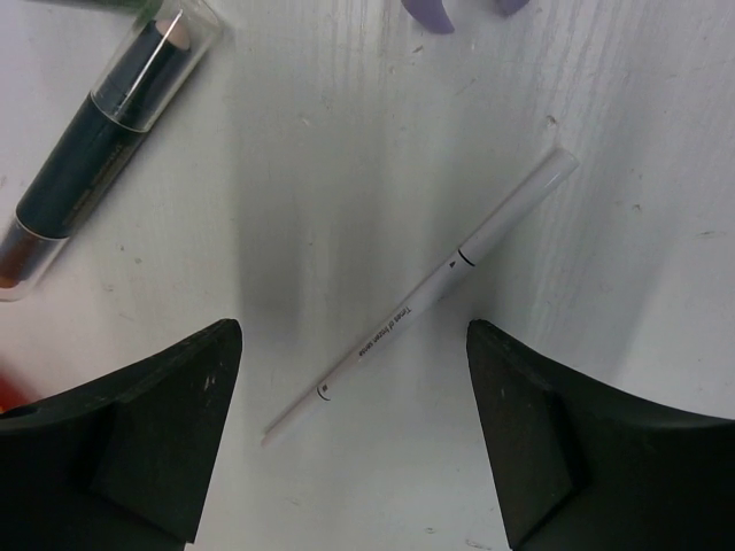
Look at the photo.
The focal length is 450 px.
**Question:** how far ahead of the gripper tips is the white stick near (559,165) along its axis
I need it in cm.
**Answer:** roughly 2.3 cm

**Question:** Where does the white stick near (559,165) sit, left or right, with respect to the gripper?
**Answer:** right

